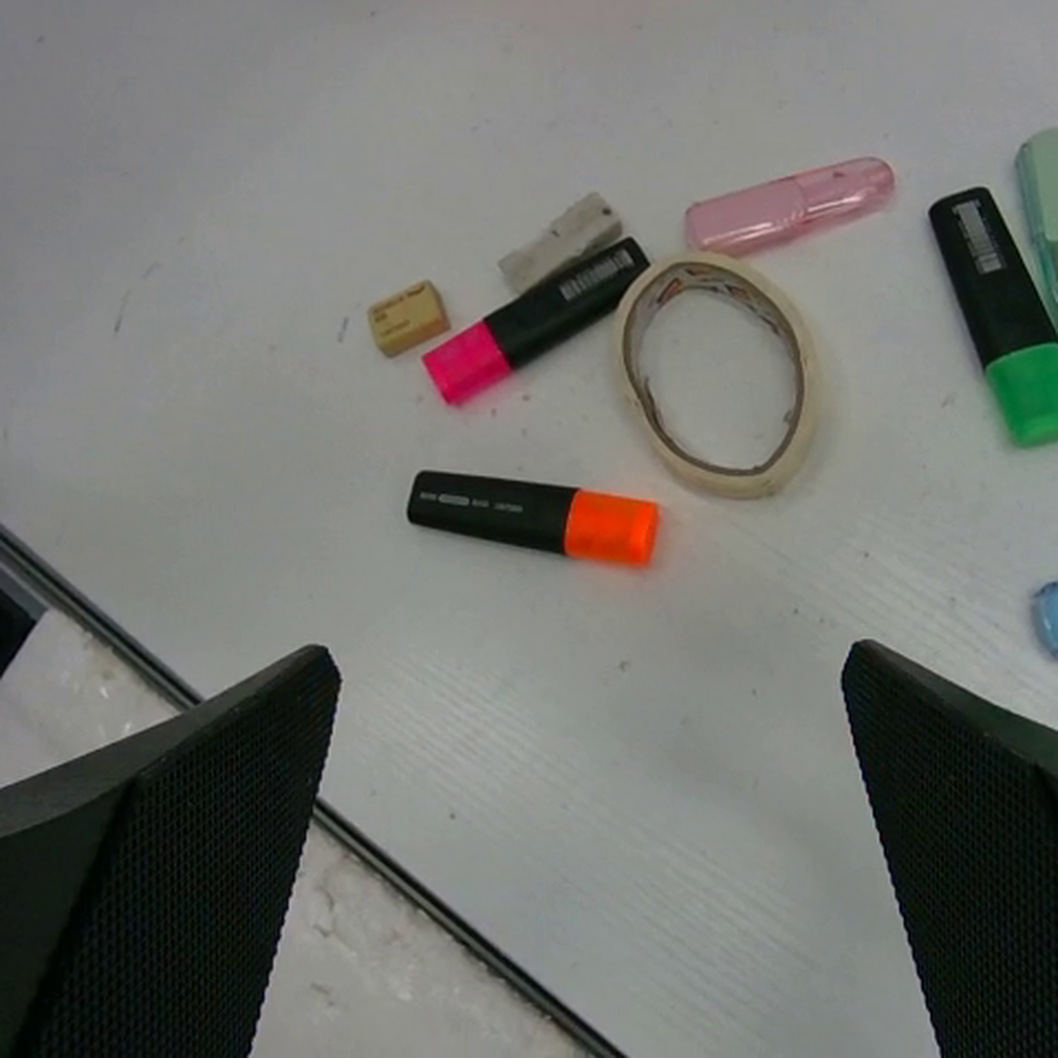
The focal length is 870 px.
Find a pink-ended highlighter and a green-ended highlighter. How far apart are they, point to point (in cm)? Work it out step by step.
Pink-ended highlighter: at (536, 325), depth: about 36.5 cm
Green-ended highlighter: at (1006, 314), depth: about 31.6 cm
Offset across the image: about 17.6 cm
Depth offset = 36.5 - 31.6 = 4.9 cm
Straight-line distance = sqrt(offset across the image^2 + depth offset^2) = sqrt(17.6^2 + 4.9^2) = 18.3 cm
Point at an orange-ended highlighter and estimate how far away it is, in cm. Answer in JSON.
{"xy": [532, 516], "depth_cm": 34.3}
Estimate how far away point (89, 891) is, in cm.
7.9
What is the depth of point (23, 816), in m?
0.079
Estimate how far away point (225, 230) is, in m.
0.439
